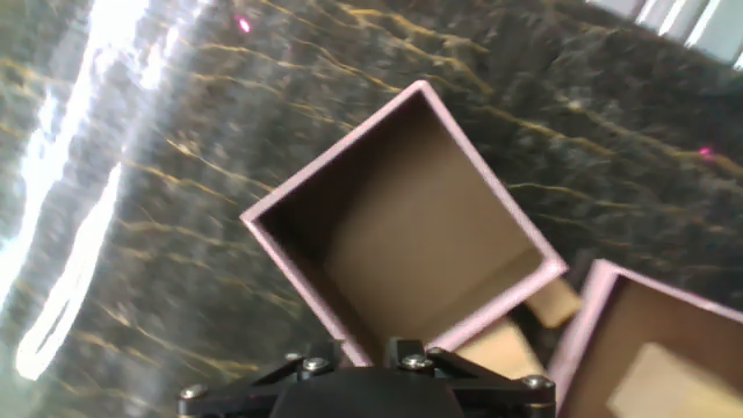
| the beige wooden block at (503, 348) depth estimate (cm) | 35.1 |
